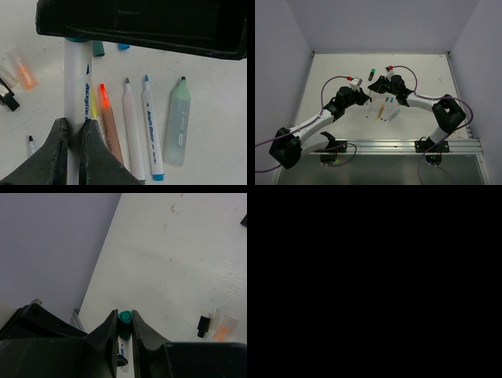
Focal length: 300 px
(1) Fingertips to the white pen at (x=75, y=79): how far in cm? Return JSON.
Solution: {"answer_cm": 2.6}
